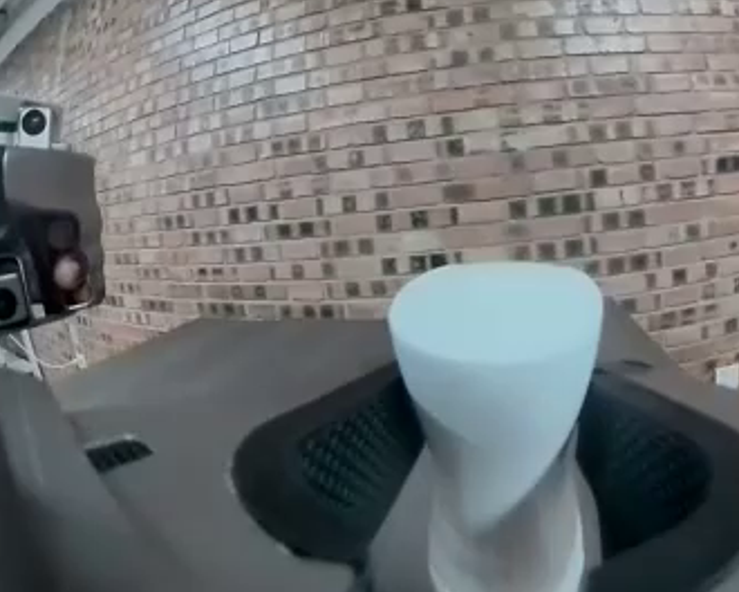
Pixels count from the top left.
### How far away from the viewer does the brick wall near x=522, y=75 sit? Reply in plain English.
Along the camera's viewing axis, the brick wall near x=522, y=75 is 65.5 cm out.

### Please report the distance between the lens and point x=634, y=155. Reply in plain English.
In camera coordinates, point x=634, y=155 has a depth of 60.6 cm.

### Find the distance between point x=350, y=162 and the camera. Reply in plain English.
The camera sees point x=350, y=162 at a depth of 90.3 cm.

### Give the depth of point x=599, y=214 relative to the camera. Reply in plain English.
Seen from the camera, point x=599, y=214 lies at a depth of 68.9 cm.

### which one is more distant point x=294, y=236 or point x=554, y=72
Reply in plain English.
Between point x=294, y=236 and point x=554, y=72, the object deeper in the scene is point x=294, y=236.

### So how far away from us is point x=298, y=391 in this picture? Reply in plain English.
By my estimate, point x=298, y=391 is 62.5 cm from the camera.

